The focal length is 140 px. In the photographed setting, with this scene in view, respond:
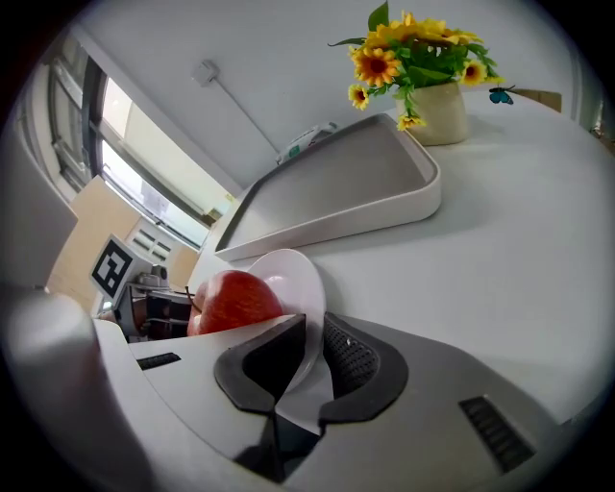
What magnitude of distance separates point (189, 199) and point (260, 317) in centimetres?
169.8

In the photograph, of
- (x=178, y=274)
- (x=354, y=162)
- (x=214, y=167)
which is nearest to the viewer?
(x=354, y=162)

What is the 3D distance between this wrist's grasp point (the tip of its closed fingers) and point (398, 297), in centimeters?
7.1

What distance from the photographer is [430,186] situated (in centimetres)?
8.2

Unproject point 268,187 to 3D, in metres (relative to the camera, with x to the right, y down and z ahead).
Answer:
(-0.114, -0.150, 0.352)

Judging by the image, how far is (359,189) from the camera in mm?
159

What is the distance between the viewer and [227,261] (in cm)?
29.8

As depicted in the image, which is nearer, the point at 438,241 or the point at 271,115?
the point at 438,241

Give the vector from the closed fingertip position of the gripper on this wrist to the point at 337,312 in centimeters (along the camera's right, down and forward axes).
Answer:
(2.7, 0.2, 0.5)

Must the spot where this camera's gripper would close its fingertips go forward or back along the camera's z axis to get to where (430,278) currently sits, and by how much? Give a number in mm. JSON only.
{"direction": "back", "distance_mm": 22}

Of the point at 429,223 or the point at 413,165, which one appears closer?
the point at 429,223

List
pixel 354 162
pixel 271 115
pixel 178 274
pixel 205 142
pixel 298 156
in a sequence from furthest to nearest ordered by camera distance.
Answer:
pixel 178 274 → pixel 205 142 → pixel 271 115 → pixel 298 156 → pixel 354 162

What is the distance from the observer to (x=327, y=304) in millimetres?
121

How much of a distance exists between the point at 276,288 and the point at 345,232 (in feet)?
0.311

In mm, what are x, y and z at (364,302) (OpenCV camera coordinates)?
(40, 44, 104)

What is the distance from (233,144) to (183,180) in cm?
95.7

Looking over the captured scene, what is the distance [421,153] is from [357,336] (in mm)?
162

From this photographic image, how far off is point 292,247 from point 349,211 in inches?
3.50

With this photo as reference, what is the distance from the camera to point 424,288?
0.276ft

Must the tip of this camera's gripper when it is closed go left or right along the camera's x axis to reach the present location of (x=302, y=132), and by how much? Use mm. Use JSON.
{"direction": "left", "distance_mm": 34}

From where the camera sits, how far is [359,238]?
13.5 cm

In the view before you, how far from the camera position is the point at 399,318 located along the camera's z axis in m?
0.084

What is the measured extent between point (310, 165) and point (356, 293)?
0.860 ft

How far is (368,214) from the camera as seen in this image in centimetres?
11.3

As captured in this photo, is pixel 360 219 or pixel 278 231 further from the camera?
pixel 278 231

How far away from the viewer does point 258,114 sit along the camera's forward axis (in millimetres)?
427

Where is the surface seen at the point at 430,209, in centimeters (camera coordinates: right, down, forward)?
(9.4, -2.9, 9.6)
